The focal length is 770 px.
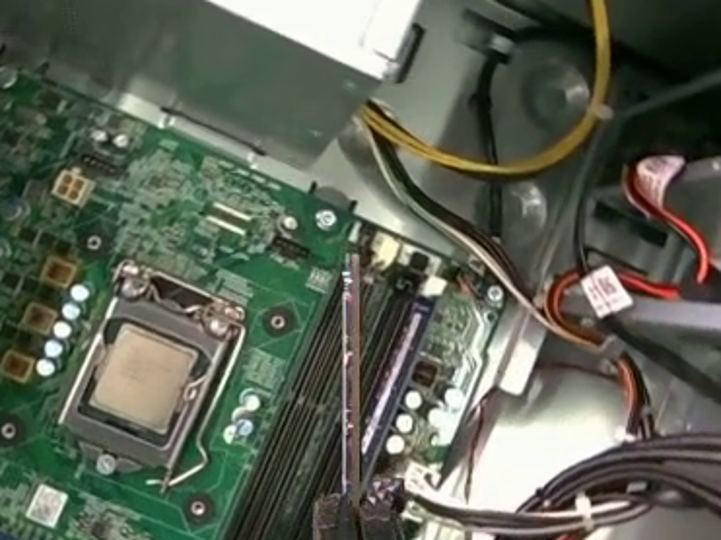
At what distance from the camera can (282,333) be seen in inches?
11.56

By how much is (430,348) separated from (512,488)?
2.80 inches

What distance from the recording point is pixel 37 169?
0.278 metres

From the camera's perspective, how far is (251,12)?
152 mm

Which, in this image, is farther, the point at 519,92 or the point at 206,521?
the point at 519,92

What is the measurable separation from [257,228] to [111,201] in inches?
2.19

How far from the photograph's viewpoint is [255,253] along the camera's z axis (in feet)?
0.958

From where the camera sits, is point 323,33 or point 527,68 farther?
point 527,68

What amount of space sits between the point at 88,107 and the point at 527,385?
0.207 meters

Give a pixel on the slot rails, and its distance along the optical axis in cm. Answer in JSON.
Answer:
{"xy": [294, 432], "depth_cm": 28.8}

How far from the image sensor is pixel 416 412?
297 mm

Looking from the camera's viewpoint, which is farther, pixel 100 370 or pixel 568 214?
pixel 568 214

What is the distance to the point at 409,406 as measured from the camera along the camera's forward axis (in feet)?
0.959

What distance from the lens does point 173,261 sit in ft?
0.939

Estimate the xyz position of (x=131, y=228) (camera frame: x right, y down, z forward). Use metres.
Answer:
(-0.086, -0.016, 0.283)

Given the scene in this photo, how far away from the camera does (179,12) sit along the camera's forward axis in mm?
164

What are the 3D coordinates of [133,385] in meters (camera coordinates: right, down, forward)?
(-0.083, 0.042, 0.277)

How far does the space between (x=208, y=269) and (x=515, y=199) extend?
5.07 inches

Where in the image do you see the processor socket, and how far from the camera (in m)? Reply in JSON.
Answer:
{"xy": [146, 381], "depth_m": 0.278}
